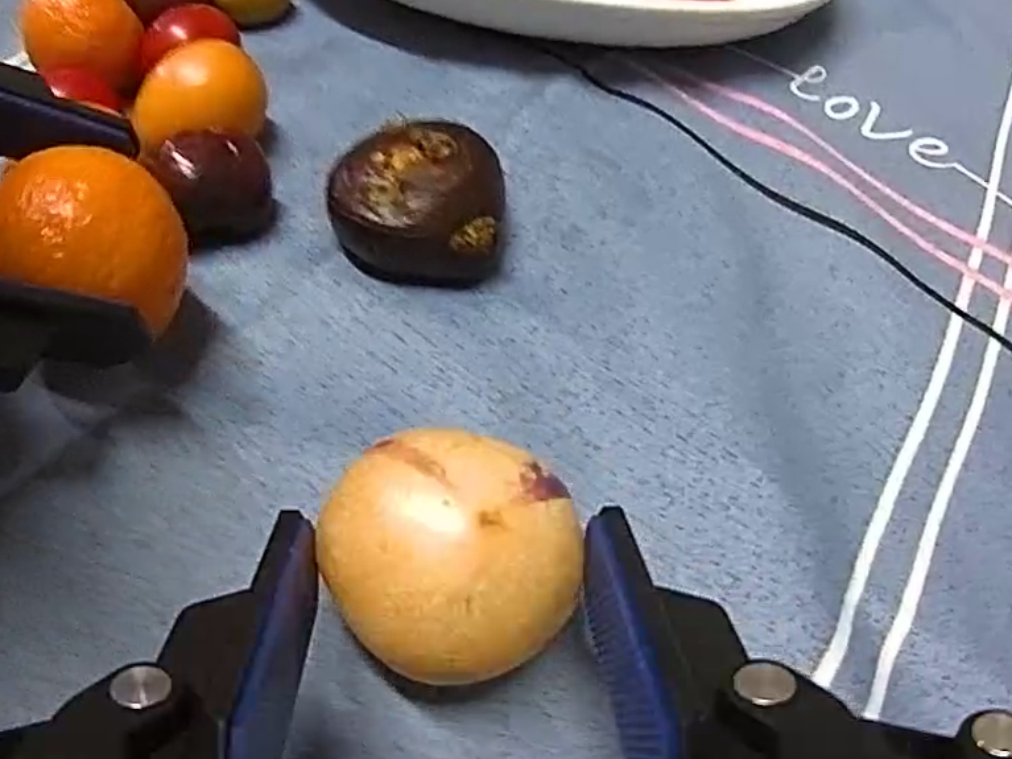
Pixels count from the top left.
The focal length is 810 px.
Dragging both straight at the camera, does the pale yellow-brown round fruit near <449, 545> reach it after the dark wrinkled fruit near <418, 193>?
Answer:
No
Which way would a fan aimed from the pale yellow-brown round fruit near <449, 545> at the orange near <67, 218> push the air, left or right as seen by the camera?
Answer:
Left
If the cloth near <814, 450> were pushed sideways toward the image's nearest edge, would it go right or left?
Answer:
Right
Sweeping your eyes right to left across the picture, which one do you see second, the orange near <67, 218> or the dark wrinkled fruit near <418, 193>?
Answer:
The orange
